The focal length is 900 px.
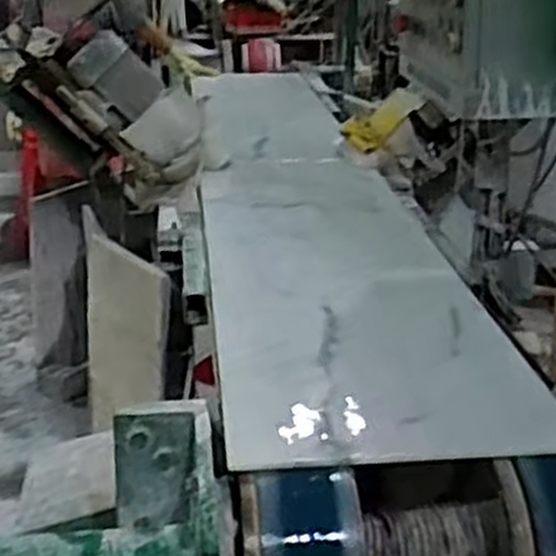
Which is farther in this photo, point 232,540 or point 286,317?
point 286,317

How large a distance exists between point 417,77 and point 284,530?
0.741m

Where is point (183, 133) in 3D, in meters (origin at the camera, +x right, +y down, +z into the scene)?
(-0.233, -0.357, 2.199)

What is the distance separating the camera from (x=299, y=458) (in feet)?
3.685

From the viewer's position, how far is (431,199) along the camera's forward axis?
238.1 centimetres

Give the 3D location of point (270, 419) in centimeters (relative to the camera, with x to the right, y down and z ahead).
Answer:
(-0.9, 17.9, 118.2)

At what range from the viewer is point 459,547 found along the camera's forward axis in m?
1.168

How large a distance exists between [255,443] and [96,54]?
4.256 feet

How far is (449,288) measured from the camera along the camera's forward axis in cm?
155.3

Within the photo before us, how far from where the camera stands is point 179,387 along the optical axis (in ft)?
6.017

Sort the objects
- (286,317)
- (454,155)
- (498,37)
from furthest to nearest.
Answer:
(454,155), (286,317), (498,37)

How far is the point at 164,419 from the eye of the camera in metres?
1.307

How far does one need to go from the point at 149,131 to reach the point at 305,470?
1.260m

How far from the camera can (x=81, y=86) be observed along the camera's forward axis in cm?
213.3

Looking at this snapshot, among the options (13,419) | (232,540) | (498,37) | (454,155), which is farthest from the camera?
(13,419)

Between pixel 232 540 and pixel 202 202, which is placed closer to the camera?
pixel 232 540

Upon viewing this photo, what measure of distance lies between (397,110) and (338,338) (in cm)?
102.3

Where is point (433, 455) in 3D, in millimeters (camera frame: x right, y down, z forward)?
(194, 220, 1155)

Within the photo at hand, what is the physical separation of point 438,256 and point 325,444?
0.693 m

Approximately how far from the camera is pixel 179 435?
1309 mm

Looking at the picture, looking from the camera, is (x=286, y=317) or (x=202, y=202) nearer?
(x=286, y=317)

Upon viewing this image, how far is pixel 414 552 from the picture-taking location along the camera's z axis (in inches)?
46.01

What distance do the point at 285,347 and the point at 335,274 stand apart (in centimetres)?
30.4
